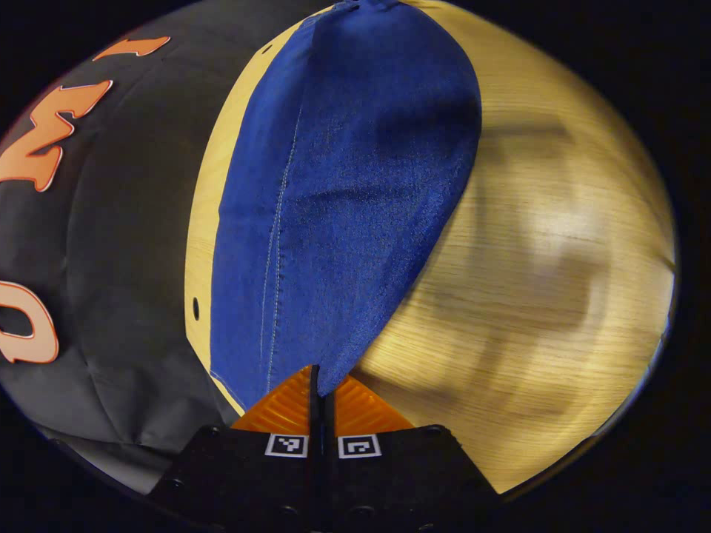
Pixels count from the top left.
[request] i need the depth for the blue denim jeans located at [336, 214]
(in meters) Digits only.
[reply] 0.139
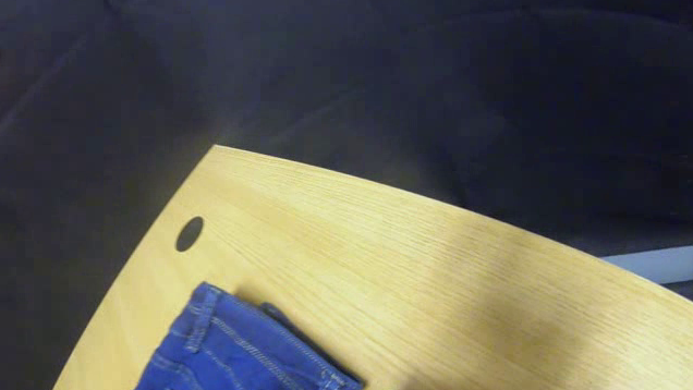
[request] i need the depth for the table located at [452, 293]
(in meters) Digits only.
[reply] 0.196
